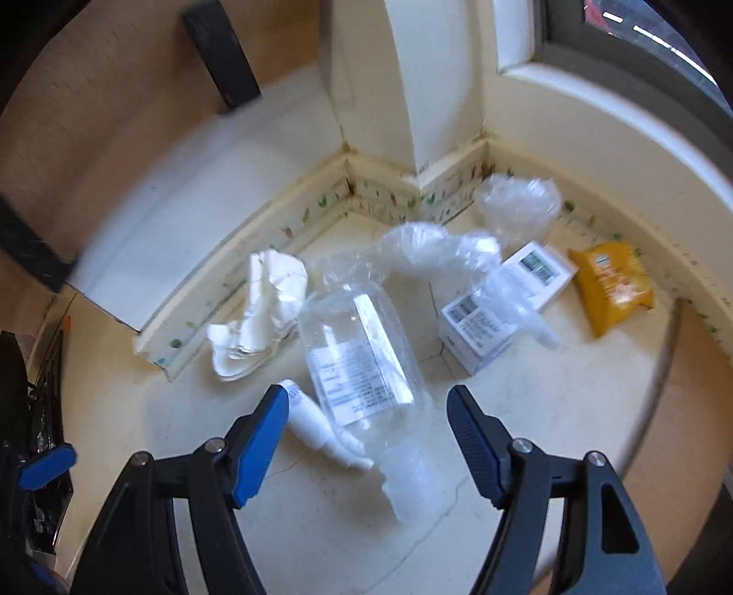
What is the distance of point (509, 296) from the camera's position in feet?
0.450

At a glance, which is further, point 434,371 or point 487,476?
point 434,371

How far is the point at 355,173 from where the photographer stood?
0.238 m

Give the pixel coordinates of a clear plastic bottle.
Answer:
(361, 361)

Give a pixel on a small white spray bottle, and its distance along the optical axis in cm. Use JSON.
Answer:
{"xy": [315, 425], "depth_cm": 13.9}

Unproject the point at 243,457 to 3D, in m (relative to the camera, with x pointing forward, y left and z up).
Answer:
(0.070, 0.037, -0.042)

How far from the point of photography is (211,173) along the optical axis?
0.546 ft

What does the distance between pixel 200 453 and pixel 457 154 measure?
0.261m

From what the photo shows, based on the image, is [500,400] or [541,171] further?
[541,171]

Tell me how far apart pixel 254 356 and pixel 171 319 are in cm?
9.6

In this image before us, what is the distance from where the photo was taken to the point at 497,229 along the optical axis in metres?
0.176

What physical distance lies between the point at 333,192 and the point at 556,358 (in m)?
0.231

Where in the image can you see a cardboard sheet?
(678, 411)

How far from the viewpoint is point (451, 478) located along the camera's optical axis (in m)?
0.134

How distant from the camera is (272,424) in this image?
0.095 meters

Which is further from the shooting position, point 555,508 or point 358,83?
point 358,83

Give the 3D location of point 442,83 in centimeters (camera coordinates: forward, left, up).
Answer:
(14.9, -5.5, 16.9)

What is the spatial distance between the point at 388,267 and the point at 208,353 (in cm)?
16.5

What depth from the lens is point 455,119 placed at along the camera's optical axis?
18.2cm

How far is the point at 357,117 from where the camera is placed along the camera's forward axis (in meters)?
0.189

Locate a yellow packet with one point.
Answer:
(611,283)
